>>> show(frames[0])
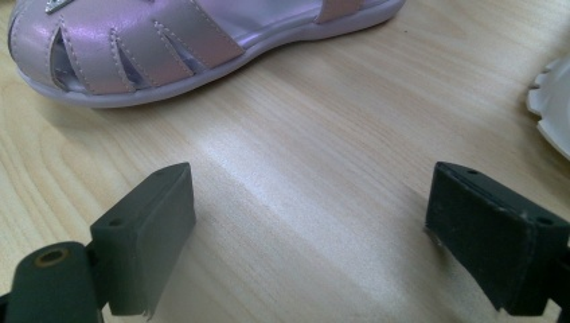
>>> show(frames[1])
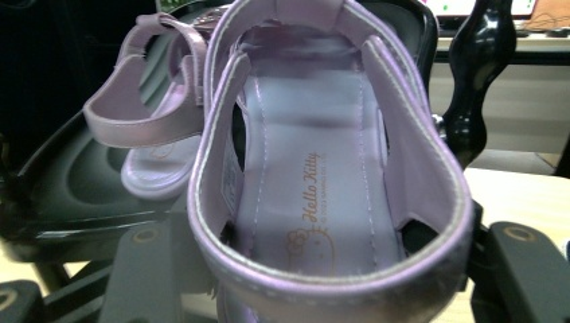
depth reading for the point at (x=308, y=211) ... 90 mm
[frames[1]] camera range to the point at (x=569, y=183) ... 387 mm
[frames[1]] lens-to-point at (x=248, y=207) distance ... 93 mm
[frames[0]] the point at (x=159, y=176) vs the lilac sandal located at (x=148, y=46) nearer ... the point at (x=159, y=176)
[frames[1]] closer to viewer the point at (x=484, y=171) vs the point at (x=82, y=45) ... the point at (x=484, y=171)
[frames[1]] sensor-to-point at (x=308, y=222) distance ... 88 mm
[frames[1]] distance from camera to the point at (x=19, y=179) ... 187 mm
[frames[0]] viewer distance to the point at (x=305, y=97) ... 128 mm
